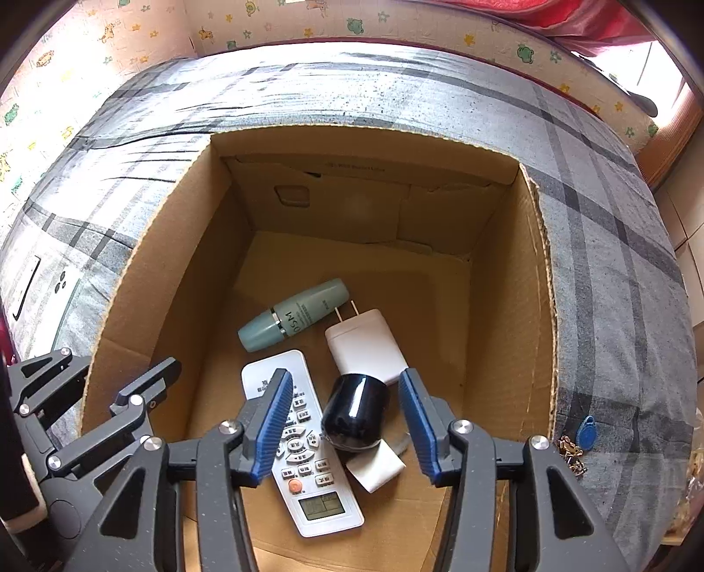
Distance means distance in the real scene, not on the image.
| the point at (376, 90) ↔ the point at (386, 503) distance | 22.7 inches. |
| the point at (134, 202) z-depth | 12.0 inches. |
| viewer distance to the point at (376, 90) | 14.9 inches. |
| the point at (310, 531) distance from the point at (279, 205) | 10.0 inches. |
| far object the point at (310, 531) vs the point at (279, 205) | The point at (279, 205). |
